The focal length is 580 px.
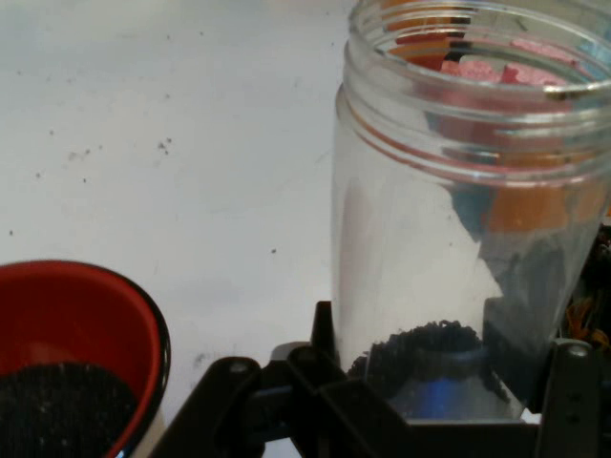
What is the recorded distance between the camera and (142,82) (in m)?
0.579

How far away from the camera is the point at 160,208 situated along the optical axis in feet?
1.407

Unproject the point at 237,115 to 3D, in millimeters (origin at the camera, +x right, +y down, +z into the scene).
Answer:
(-63, -104, 531)

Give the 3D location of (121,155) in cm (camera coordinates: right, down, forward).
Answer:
(-15.3, -6.2, 48.3)

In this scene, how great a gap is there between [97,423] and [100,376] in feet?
0.093

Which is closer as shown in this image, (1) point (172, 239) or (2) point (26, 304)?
(2) point (26, 304)

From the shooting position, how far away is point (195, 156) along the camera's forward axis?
483 millimetres

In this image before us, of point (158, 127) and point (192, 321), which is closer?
point (192, 321)

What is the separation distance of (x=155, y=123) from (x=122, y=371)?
0.273 m

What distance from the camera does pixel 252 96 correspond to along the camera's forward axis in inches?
21.98

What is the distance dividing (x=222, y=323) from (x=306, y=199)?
0.130 metres

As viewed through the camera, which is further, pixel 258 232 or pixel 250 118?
pixel 250 118

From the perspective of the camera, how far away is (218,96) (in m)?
0.559

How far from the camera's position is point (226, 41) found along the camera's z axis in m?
0.649

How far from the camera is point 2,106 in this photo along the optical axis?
1.783 feet

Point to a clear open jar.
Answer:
(458, 249)

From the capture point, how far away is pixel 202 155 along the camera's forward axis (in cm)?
48.4

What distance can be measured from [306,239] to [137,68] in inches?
12.34
